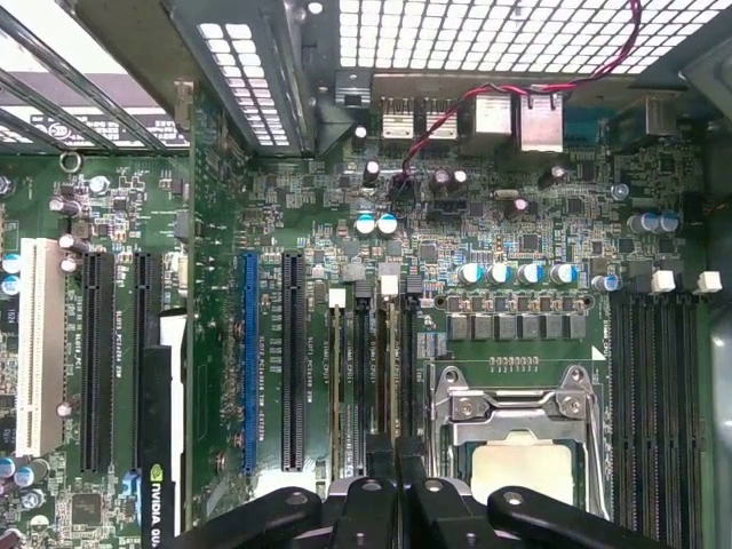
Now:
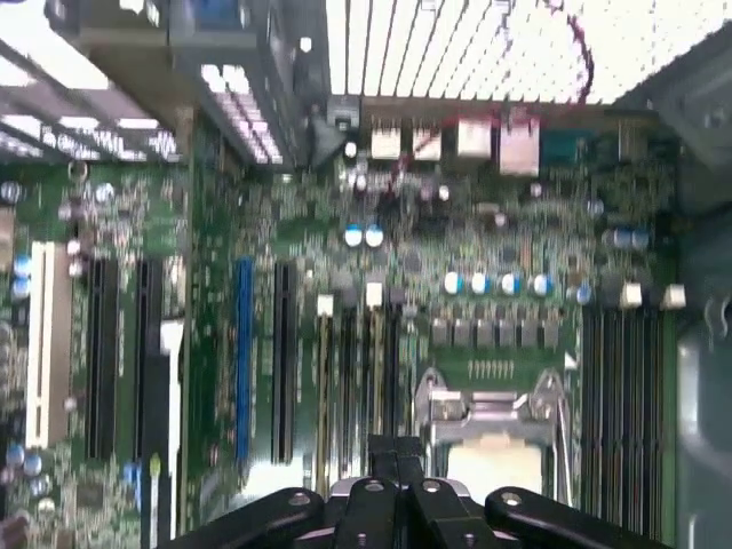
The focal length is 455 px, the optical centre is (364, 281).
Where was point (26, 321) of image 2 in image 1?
[16, 322]
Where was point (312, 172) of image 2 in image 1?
[320, 158]
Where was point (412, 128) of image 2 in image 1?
[425, 107]
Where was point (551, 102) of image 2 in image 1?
[576, 72]
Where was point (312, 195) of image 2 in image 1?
[320, 182]
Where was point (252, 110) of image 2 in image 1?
[258, 79]
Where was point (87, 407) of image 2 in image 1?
[82, 413]
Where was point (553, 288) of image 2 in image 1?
[577, 276]
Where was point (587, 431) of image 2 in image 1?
[619, 429]
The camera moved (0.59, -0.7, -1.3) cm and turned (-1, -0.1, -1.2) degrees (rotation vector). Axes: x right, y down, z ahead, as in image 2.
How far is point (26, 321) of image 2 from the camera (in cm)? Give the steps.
Same point in image 1: (16, 322)
Lens distortion: small
Corrected for the turn = (16, 322) rotated by (1, 0.1, 1.2) degrees = (17, 307)
Parallax in y = 307 - 321 = -14 px
Pixels from centre = 307 - 281 = 26 px
Depth = (focal length * move down - pixels from centre * move ahead) / parallax = (455 * (-0.7) - 26 * (-1.3)) / (-14) = (-318.5 - (-33.8)) / (-14) = -284.7 / (-14) = 20.3 cm
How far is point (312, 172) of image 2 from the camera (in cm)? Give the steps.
Same point in image 1: (320, 158)
Lens distortion: small
Corrected for the turn = (320, 158) rotated by (1, 0.1, 1.2) degrees = (323, 149)
Parallax in y = 149 - 172 = -23 px
Pixels from centre = 149 - 281 = -132 px
Depth = (focal length * move down - pixels from centre * move ahead) / parallax = (455 * (-0.7) - (-132) * (-1.3)) / (-23) = (-318.5 - 171.6) / (-23) = -490.1 / (-23) = 21.3 cm
